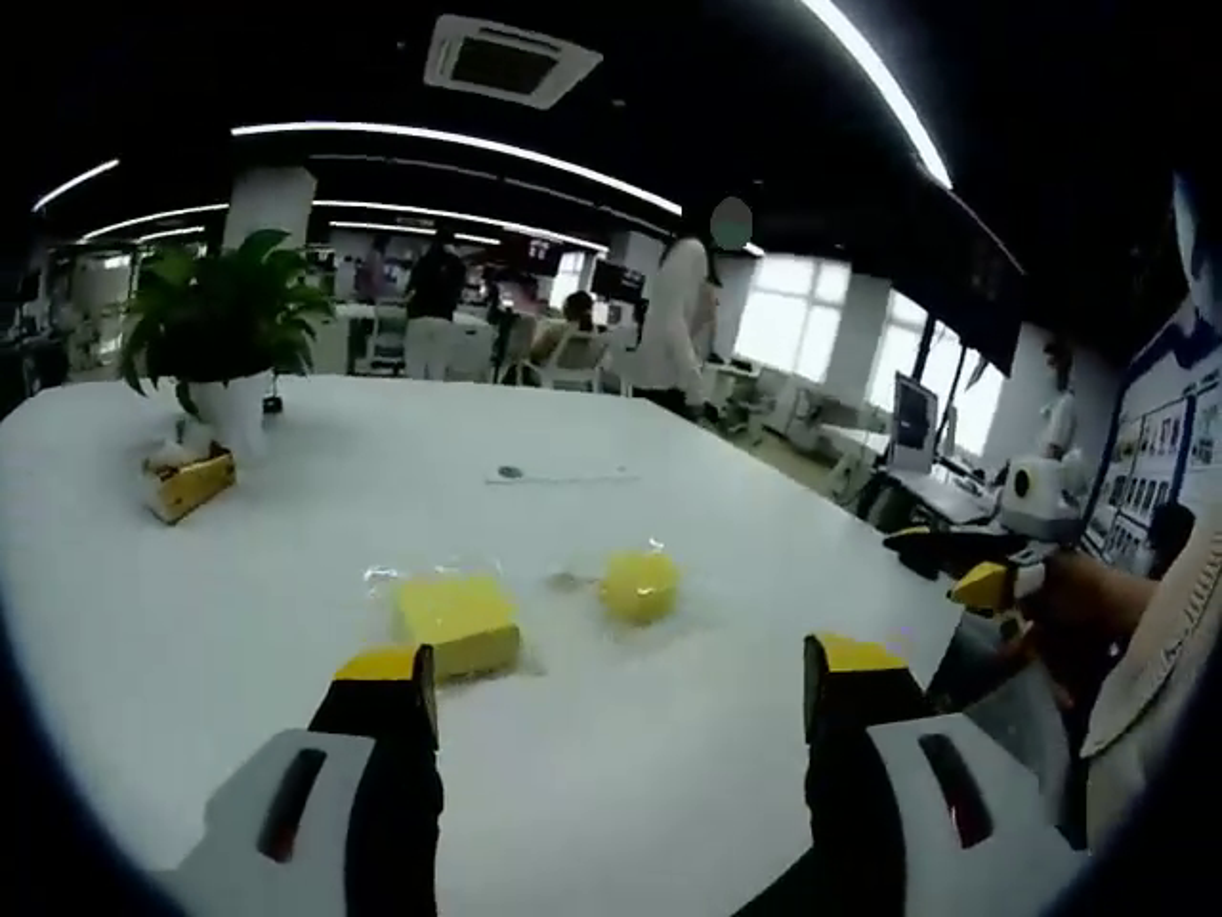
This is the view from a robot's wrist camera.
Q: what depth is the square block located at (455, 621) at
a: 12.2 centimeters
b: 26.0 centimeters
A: b
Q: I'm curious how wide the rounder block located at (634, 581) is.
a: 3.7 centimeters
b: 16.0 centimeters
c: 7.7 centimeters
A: c
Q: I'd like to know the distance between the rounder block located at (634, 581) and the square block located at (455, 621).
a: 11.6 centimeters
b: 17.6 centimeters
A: b
